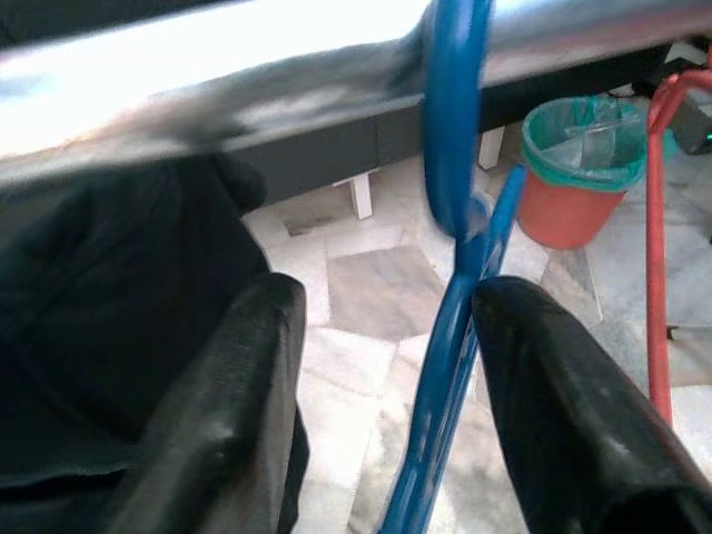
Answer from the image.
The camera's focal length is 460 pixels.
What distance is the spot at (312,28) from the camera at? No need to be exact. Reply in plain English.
The depth is 9 cm.
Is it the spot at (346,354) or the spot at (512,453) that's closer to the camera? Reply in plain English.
The spot at (512,453), I think.
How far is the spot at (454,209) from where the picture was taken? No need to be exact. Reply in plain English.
Estimated at 9 cm.
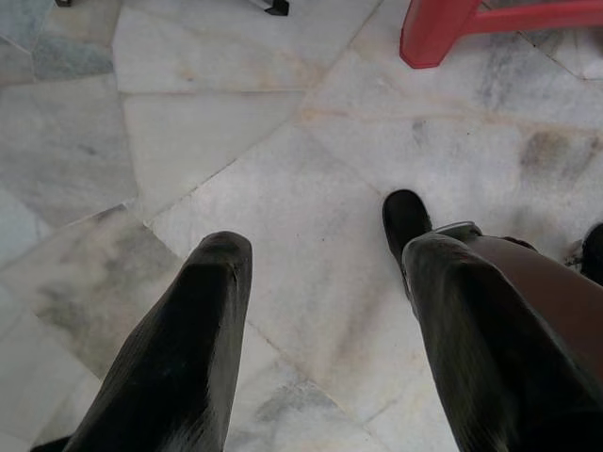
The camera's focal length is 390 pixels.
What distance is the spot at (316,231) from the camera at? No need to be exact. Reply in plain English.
The depth is 66 cm.
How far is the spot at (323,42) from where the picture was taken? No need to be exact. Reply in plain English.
Estimated at 64 cm.
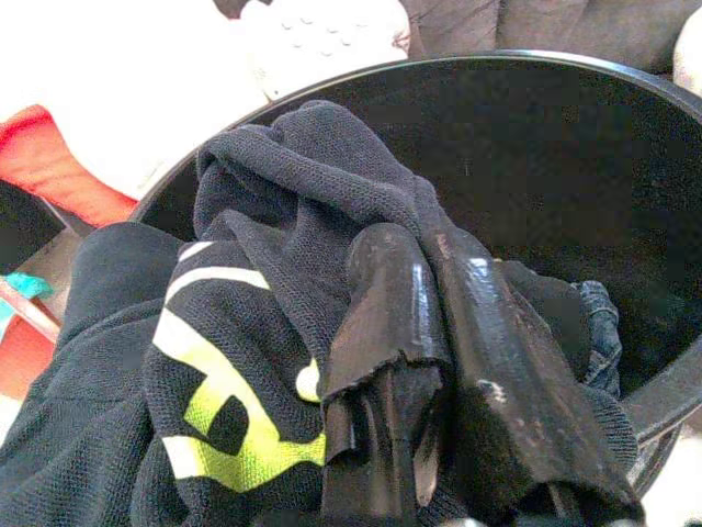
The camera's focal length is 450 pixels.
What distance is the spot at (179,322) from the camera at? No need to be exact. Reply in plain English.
The depth is 9 cm.
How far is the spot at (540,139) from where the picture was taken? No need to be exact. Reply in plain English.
Estimated at 32 cm.
